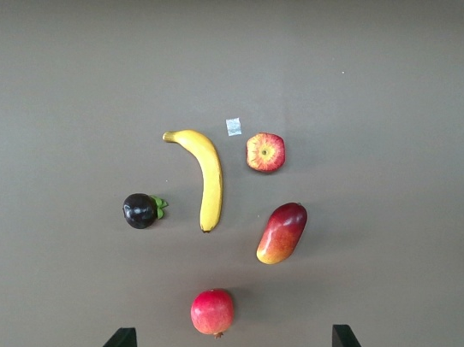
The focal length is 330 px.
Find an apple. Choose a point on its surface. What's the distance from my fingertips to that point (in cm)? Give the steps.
Where the fingertips would meet: at (236, 334), depth ≈ 16.4 cm
Apple: at (265, 149), depth ≈ 54.6 cm
Ahead = object depth − fingertip depth = 54.6 − 16.4 = 38.2 cm
Right of the fingertips ≈ 2.4 cm
Down from the fingertips ≈ -16.0 cm
Straight-line distance = √(ahead² + right² + down²) = √(38.2² + 2.4² + (-16.0)²) = 41.5 cm
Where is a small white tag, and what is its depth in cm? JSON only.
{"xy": [233, 124], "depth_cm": 59.4}
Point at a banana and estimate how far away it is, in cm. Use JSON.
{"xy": [191, 140], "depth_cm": 57.1}
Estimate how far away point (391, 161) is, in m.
0.60
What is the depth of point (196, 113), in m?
0.59
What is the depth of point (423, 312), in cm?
64.3
